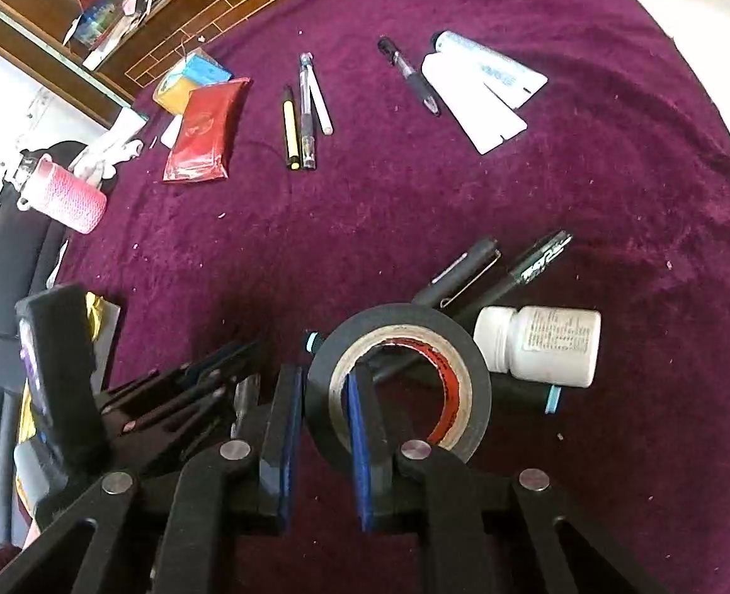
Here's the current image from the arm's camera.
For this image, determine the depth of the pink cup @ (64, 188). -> 44.2 cm
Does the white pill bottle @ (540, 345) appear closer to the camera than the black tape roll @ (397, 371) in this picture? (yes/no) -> yes
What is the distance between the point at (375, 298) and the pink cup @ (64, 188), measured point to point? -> 52.6 cm
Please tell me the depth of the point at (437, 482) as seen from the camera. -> 6.9 cm
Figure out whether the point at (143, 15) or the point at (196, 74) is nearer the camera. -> the point at (196, 74)
